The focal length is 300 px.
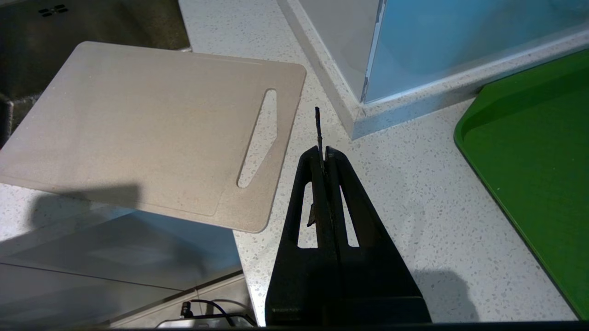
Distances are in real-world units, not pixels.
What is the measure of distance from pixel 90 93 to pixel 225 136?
222 mm

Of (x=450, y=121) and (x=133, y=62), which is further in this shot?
(x=133, y=62)

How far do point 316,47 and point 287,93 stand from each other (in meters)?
0.070

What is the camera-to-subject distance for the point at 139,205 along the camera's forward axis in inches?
13.50

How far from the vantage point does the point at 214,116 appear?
39.0 centimetres

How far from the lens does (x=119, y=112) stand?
1.317 ft

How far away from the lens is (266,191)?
0.344 m

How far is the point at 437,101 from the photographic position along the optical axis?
36.2 cm

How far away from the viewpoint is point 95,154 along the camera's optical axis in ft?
1.231

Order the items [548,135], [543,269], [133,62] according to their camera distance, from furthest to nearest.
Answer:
1. [133,62]
2. [548,135]
3. [543,269]

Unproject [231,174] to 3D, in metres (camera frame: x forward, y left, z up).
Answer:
(0.354, 0.077, -0.011)

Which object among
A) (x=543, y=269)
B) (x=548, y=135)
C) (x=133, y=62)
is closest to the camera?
(x=543, y=269)

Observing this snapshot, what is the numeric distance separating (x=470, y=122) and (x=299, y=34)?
0.256m

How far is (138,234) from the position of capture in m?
0.472

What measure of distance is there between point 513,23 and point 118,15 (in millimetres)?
724

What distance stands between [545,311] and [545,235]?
3.00 inches

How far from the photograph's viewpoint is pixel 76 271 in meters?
0.523

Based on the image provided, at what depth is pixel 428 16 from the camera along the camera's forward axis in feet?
0.790

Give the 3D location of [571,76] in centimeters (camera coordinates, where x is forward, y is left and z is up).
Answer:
(35.6, -34.4, 11.0)

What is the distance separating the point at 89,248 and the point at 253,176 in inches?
12.38

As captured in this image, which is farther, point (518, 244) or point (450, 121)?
point (450, 121)

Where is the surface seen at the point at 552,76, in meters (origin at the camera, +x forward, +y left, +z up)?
(0.350, -0.315, 0.108)
